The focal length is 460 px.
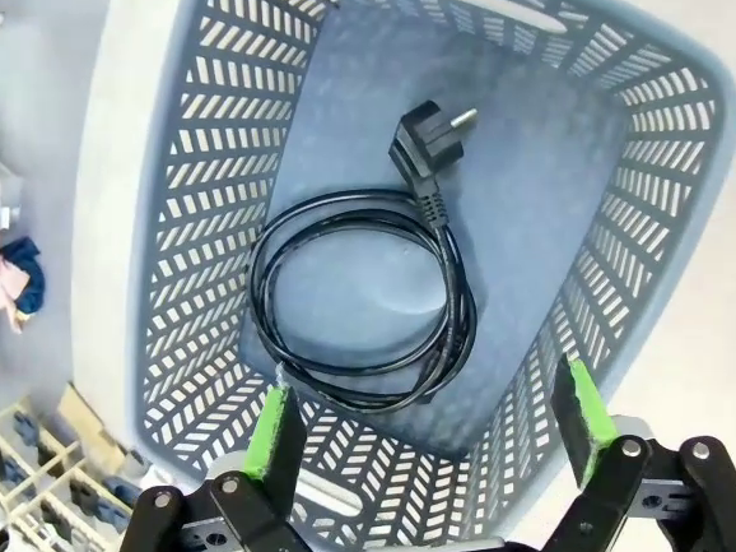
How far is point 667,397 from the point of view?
273 millimetres

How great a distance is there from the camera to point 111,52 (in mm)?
1327

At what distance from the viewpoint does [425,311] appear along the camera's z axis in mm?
307

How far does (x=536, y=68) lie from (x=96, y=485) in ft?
8.91

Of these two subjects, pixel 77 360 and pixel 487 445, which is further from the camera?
pixel 77 360

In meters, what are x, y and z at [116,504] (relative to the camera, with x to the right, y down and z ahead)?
(-1.339, 1.217, 2.000)

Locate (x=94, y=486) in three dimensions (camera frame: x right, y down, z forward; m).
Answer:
(-1.493, 1.150, 2.036)

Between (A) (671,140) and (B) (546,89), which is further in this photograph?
(B) (546,89)

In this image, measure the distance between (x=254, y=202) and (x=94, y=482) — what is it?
2.56 meters

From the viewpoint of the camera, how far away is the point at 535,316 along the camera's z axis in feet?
0.93

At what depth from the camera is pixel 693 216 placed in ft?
0.44

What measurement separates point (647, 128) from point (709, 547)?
20.1 cm

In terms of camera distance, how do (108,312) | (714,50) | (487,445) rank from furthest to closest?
1. (108,312)
2. (487,445)
3. (714,50)

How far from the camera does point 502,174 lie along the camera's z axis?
0.869 feet

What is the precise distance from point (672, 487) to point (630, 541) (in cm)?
34.3

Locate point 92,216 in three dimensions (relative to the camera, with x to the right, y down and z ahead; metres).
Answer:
(-1.079, -0.238, 1.580)

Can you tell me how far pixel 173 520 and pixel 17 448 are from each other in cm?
316.0

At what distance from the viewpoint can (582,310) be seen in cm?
21.9

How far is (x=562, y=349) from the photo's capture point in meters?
0.23

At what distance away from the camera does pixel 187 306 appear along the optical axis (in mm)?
271

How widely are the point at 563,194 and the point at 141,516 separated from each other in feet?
0.85

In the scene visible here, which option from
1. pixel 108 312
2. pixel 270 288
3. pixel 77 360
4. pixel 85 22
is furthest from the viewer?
pixel 77 360

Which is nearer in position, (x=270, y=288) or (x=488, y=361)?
(x=488, y=361)
